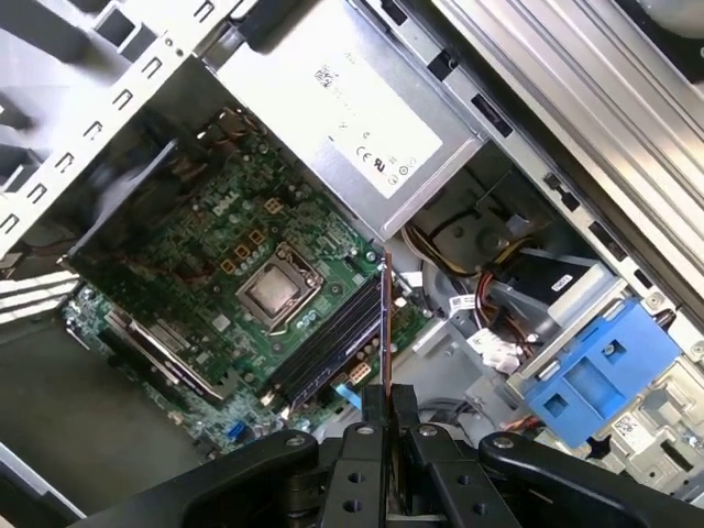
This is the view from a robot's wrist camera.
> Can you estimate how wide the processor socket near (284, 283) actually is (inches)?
Around 2.6 in
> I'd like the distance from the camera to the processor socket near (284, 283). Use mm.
Around 383 mm
